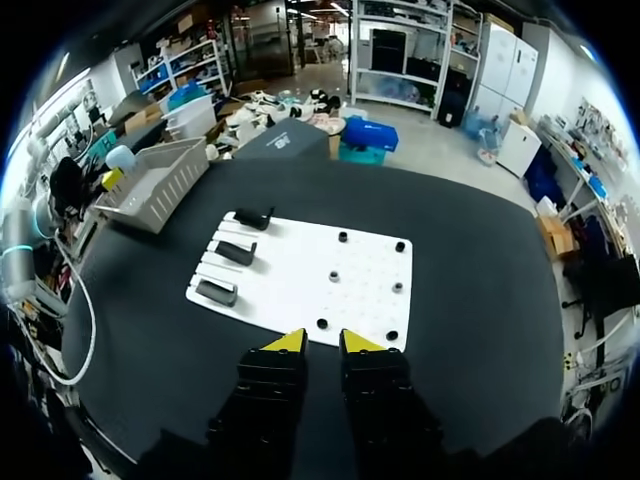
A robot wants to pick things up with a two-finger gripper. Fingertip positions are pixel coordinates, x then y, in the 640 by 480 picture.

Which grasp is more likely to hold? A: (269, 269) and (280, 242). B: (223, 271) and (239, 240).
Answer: B

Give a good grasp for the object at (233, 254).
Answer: [[234, 270], [244, 245]]

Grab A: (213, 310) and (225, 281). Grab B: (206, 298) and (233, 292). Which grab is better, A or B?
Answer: A

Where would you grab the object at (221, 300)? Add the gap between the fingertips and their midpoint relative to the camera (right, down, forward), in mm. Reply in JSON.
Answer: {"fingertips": [[216, 311], [227, 281]], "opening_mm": 43, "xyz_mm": [-131, 59, 245]}

